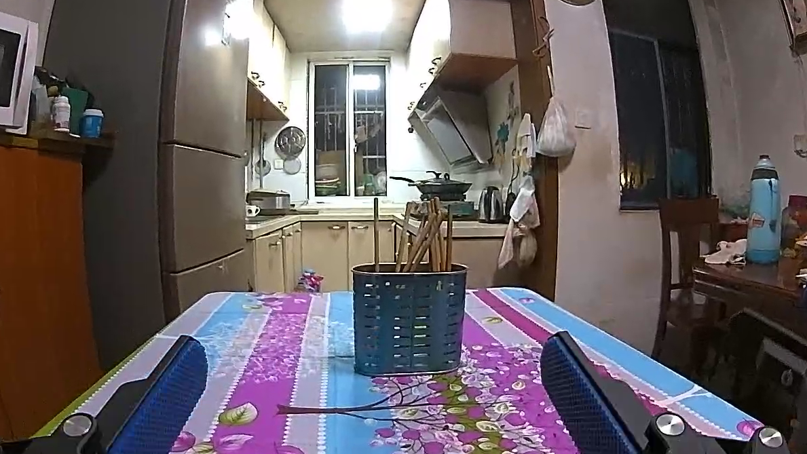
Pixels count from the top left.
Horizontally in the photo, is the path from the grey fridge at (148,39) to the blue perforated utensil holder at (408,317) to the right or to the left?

Right

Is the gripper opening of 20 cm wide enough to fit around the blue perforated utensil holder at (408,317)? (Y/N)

Y

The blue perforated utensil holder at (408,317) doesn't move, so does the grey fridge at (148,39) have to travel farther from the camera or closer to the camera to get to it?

Closer

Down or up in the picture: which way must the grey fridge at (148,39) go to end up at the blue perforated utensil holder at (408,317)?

Down

